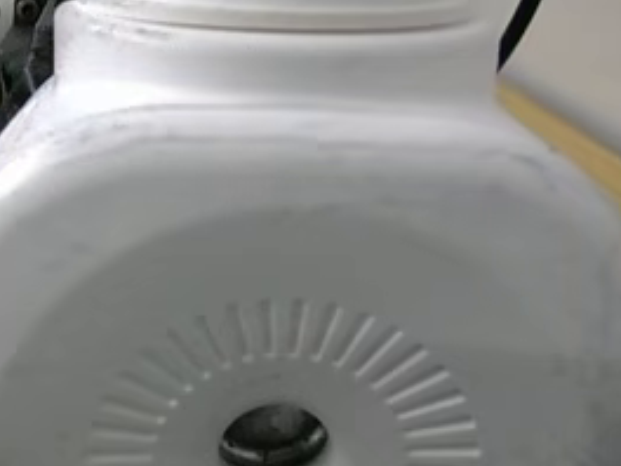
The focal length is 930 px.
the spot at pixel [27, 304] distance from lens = 0.06 metres
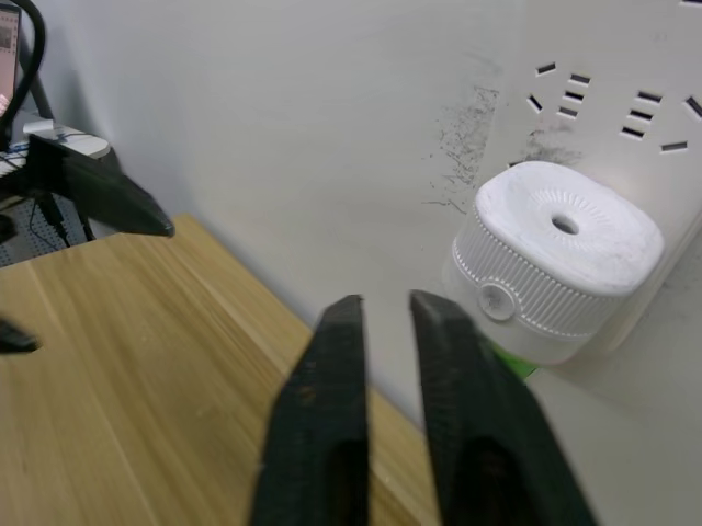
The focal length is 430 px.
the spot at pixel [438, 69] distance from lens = 0.23 metres
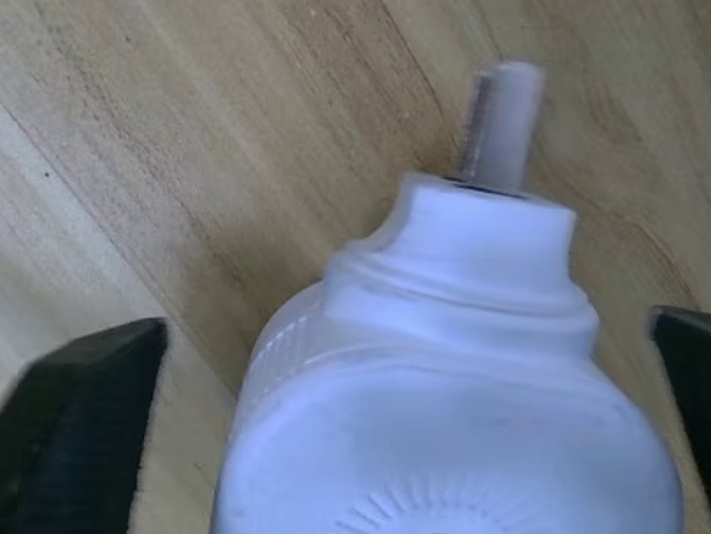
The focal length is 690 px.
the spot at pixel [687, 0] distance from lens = 0.10 metres
